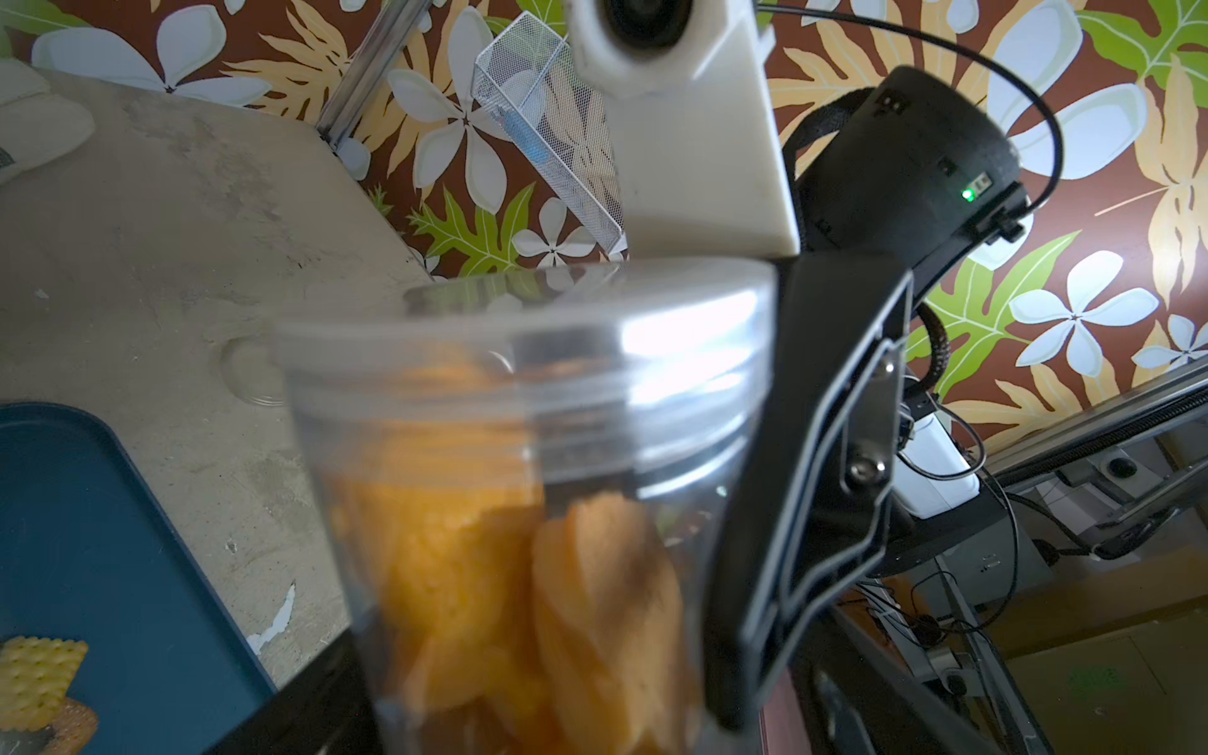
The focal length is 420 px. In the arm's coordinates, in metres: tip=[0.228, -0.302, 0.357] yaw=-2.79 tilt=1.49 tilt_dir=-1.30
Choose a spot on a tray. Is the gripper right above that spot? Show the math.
Tray: at (99, 555)
Spot straight below the gripper: below the image
Error right in the image ~ -0.112 m
Error up in the image ~ 0.113 m
Image right, in the arm's axes = (cos(yaw), sin(yaw)) = (cos(-2.79), sin(-2.79)) = (-0.939, -0.344)
Image up, in the arm's axes = (-sin(yaw), cos(yaw)) = (0.344, -0.939)
Move = error right * image right + error up * image up = -0.112 * (-0.939, -0.344) + 0.113 * (0.344, -0.939) = (0.144, -0.068) m
Goal = tip + move = (0.228, -0.302) + (0.144, -0.068) = (0.372, -0.370) m
Distance to move = sqrt(0.144**2 + (-0.068)**2) = 0.159 m
Lined up (within 0.02 m)? 0.159 >= 0.02, so no
